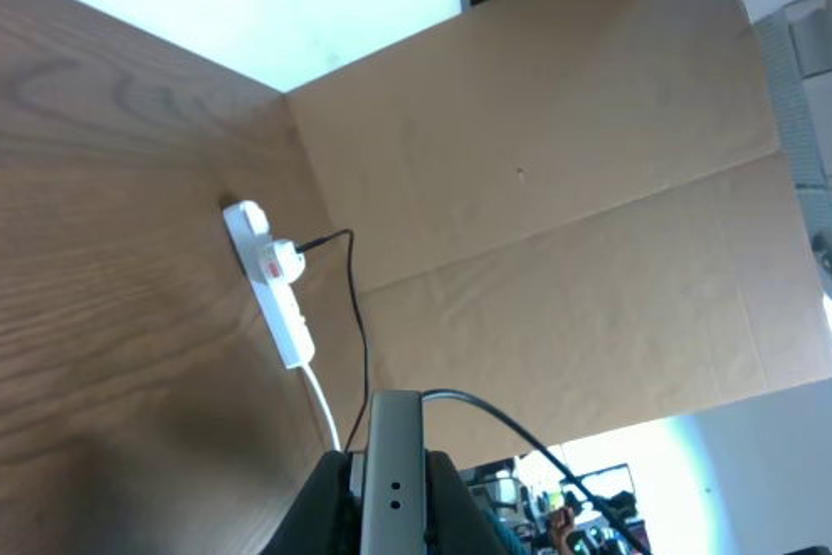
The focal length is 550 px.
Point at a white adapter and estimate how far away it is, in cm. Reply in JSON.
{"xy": [274, 264], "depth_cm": 61.6}
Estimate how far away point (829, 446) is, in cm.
285.4
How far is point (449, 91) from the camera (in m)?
0.962
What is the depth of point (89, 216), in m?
0.419
